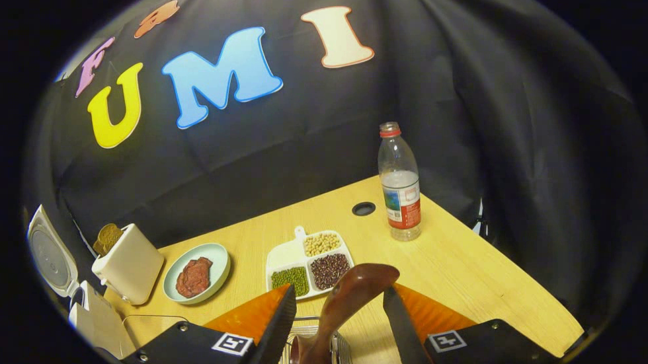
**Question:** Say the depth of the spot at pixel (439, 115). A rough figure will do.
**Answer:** I'd estimate 21 in.

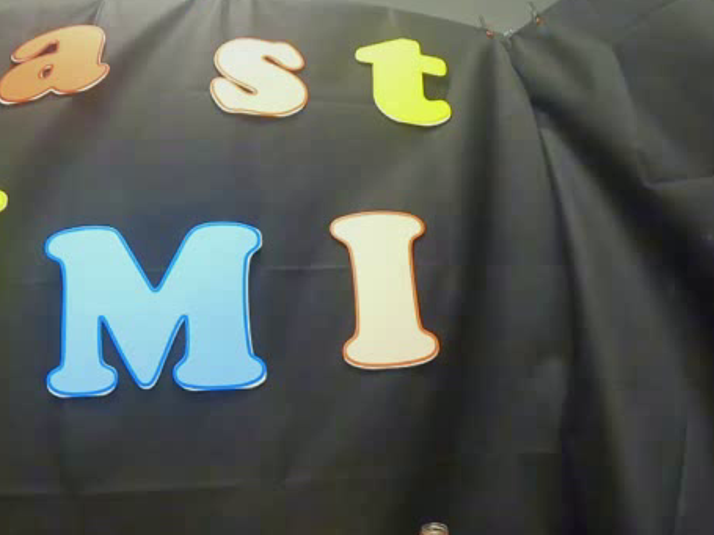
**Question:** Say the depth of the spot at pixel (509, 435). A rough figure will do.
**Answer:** I'd estimate 31 in.

